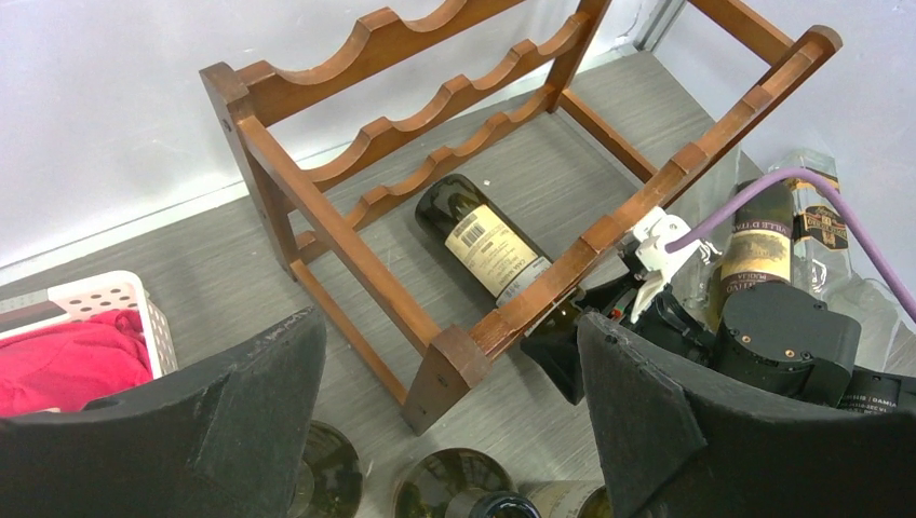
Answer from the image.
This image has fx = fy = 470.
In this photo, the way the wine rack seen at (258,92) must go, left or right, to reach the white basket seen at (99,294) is left.
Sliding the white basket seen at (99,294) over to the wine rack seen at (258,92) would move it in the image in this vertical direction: up.
